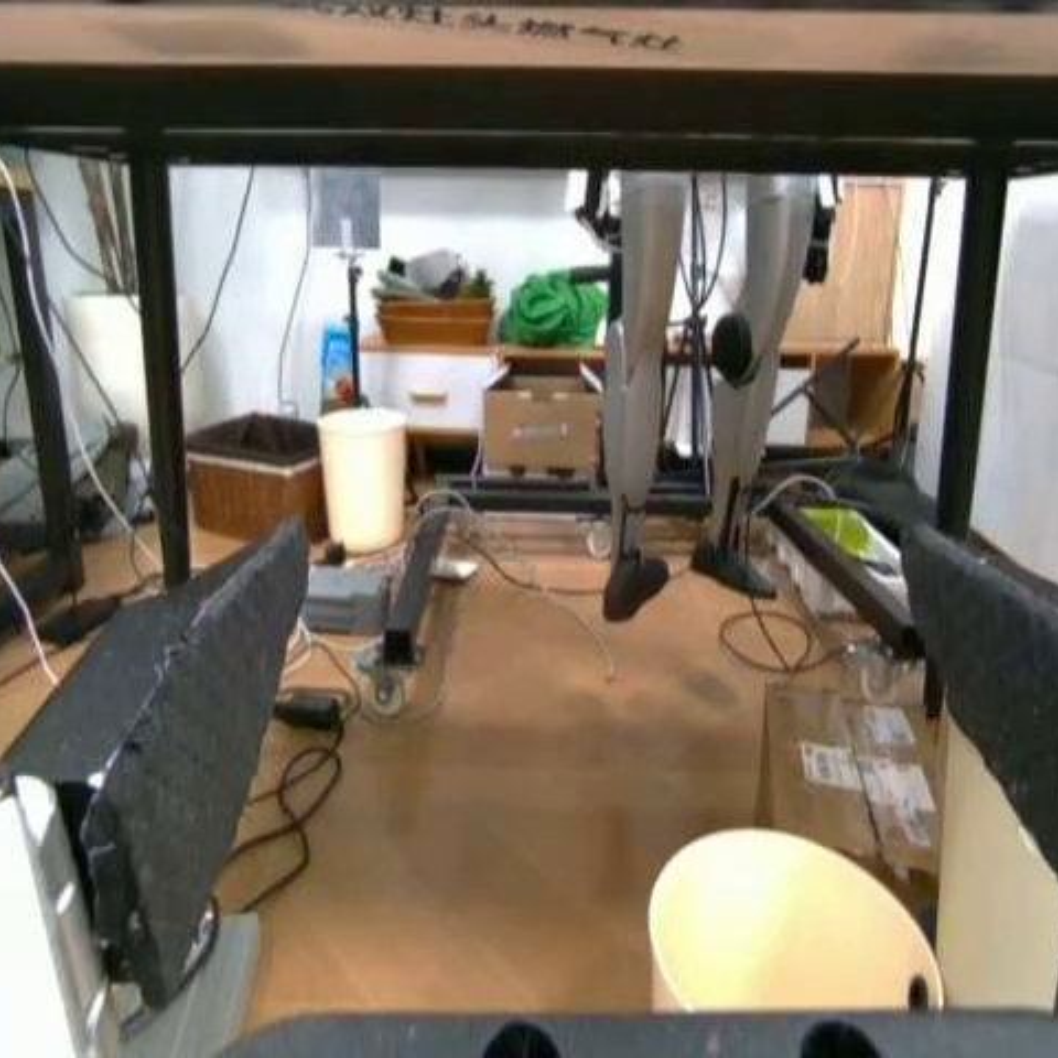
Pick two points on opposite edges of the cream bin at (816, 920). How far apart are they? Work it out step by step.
Physical size: about 22.4 cm
Edge pixels: (649, 920), (915, 920)
Size in pixels = 915 - 649 = 266 px
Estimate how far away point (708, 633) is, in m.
1.677
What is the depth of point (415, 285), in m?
2.374
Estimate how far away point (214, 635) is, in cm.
8.5
